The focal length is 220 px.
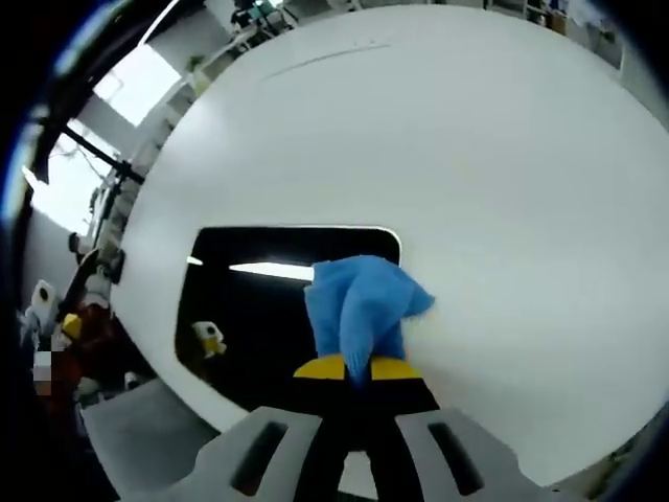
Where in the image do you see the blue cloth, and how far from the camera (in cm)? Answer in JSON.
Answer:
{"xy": [361, 298], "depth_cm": 10.4}

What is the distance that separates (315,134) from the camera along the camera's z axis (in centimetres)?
20.6

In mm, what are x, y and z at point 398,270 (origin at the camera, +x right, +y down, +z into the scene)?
(28, 8, 118)

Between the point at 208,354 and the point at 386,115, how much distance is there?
28.9 cm

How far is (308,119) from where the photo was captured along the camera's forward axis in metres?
0.220

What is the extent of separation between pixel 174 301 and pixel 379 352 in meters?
0.256

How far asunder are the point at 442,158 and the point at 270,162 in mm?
173

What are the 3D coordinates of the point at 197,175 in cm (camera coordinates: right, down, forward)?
(-24.0, -12.9, 27.7)

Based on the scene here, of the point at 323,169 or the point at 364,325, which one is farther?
the point at 323,169

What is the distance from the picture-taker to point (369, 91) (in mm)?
206

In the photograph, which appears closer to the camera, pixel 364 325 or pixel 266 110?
pixel 364 325

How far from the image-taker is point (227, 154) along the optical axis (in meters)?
0.259

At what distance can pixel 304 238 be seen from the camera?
0.165m

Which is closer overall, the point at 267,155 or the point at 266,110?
the point at 267,155

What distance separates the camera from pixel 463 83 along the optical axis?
0.172 metres

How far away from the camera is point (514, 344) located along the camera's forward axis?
0.101 meters

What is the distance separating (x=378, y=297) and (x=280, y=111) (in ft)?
0.936

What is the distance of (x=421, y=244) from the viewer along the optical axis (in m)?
0.140
